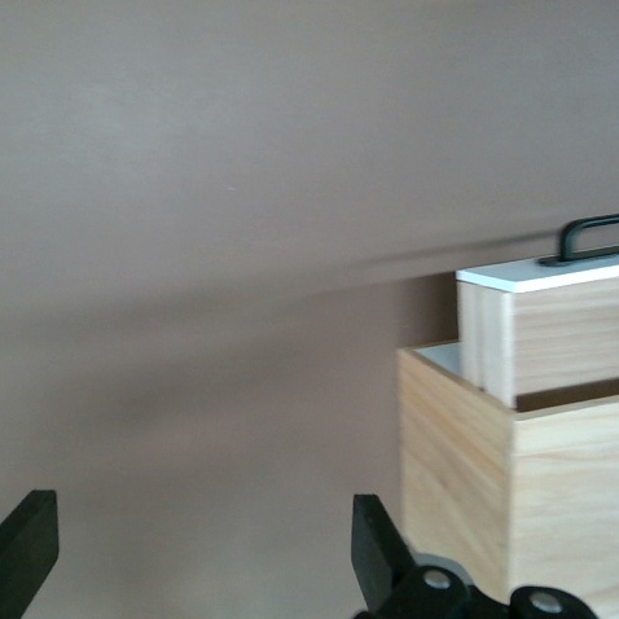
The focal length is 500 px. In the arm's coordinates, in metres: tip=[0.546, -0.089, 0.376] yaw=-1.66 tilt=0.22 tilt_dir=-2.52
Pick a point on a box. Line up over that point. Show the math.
Box: at (518, 501)
Going straight down, the gripper lands at: (175, 285)
Gap right in the picture ≈ 0.264 m
Gap up in the picture ≈ -0.155 m
Picture right, in the arm's axes = (cos(yaw), sin(yaw)) = (cos(-1.66), sin(-1.66)) = (-0.089, -0.996)
Picture up, in the arm's axes = (-sin(yaw), cos(yaw)) = (0.996, -0.089)
Move = gap right × picture right + gap up × picture up = 0.264 × (-0.089, -0.996) + (-0.155) × (0.996, -0.089) = (-0.178, -0.249) m
Goal = tip + move = (0.546, -0.089) + (-0.178, -0.249) = (0.368, -0.338) m
Distance to move = √((-0.178)² + (-0.249)²) = 0.306 m
Lined up to begin with (within 0.02 m)? 0.306 ≥ 0.02, so no
